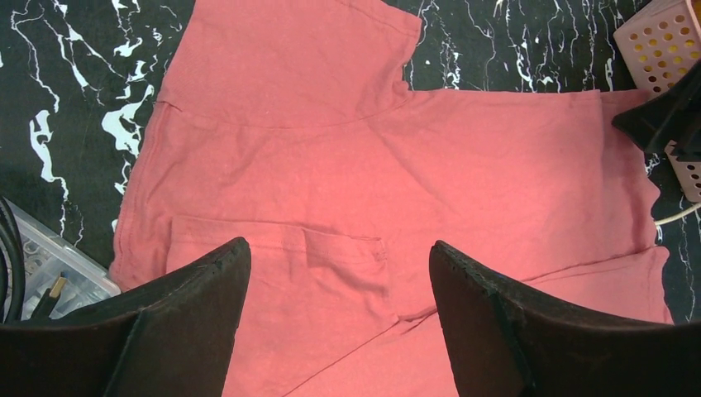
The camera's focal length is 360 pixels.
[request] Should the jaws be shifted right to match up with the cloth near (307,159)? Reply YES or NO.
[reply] NO
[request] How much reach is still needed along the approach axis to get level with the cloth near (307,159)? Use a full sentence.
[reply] Along where the gripper points, the separation between its tips and the cloth near (307,159) is 15 centimeters.
